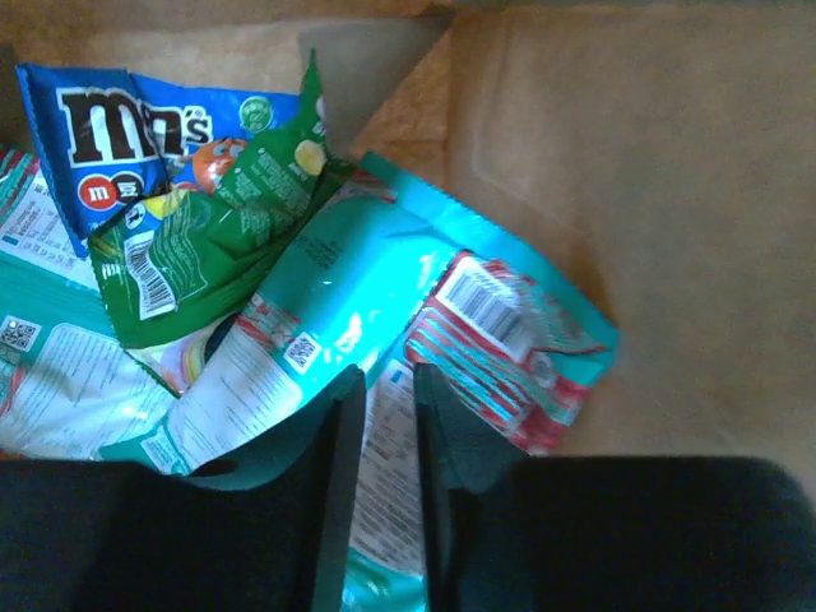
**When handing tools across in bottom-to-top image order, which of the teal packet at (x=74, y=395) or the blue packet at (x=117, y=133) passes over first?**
the teal packet

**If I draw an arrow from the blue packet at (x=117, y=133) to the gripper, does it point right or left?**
right

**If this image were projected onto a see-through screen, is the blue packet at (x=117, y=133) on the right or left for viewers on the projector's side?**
left

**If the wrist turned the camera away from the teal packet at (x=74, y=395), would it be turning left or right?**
right

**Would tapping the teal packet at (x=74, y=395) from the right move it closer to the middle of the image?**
no

